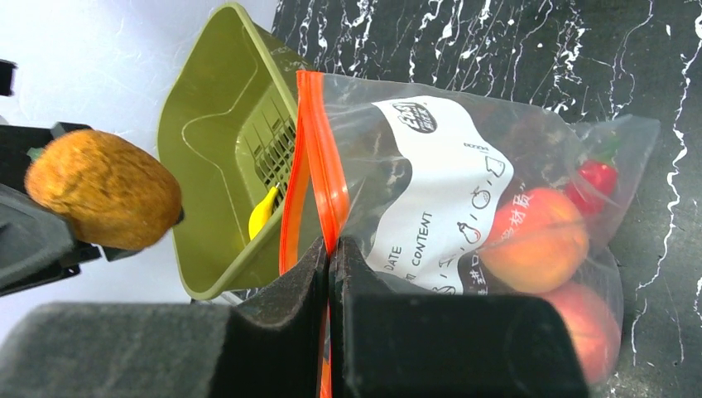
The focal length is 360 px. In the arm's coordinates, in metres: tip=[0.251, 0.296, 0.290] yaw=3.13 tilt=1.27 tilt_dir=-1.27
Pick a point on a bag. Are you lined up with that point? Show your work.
Bag: pixel (476, 191)
Going straight down, the gripper lands at: (534, 273)
Gap right in the image ≈ 0.039 m (measured parallel to the ground, though from here the point appears left of the landing spot)
Gap up in the image ≈ 0.028 m
Image right, in the arm's axes = (cos(yaw), sin(yaw)) = (cos(3.13), sin(3.13)) = (-1.000, 0.012)
Image up, in the arm's axes = (-sin(yaw), cos(yaw)) = (-0.012, -1.000)
Move = gap right × image right + gap up × image up = 0.039 × (-1.000, 0.012) + 0.028 × (-0.012, -1.000) = (-0.039, -0.028) m
Goal = tip + move = (0.251, 0.296) + (-0.039, -0.028) = (0.212, 0.268) m
Distance to move = √((-0.039)² + (-0.028)²) = 0.048 m
Lined up (within 0.02 m)? 0.048 ≥ 0.02, so no
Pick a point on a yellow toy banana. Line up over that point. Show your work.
Yellow toy banana: pixel (254, 219)
Going straight down, the gripper lands at: (534, 273)
Gap right in the image ≈ -0.385 m
Gap up in the image ≈ 0.103 m
Image right, in the arm's axes = (cos(yaw), sin(yaw)) = (cos(3.13), sin(3.13)) = (-1.000, 0.012)
Image up, in the arm's axes = (-sin(yaw), cos(yaw)) = (-0.012, -1.000)
Move = gap right × image right + gap up × image up = -0.385 × (-1.000, 0.012) + 0.103 × (-0.012, -1.000) = (0.384, -0.108) m
Goal = tip + move = (0.251, 0.296) + (0.384, -0.108) = (0.635, 0.188) m
Distance to move = √(0.384² + (-0.108)²) = 0.399 m
Lined up before the move (within 0.02 m)? 0.399 ≥ 0.02, so no
